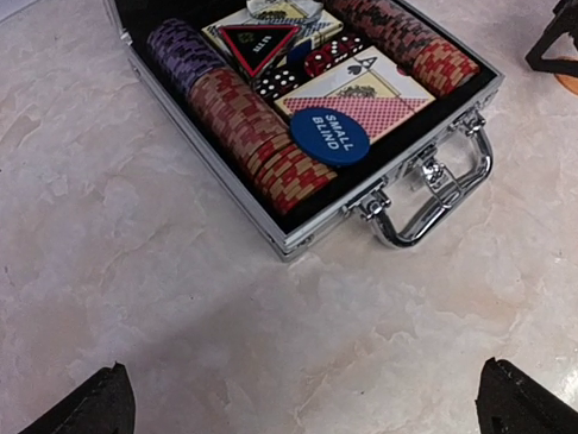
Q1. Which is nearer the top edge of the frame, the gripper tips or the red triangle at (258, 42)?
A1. the red triangle at (258, 42)

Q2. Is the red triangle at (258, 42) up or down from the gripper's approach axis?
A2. up

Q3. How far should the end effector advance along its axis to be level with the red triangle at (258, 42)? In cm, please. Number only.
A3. 24

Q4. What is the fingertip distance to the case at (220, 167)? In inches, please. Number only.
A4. 7

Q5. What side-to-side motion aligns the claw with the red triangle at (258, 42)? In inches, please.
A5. 1 left

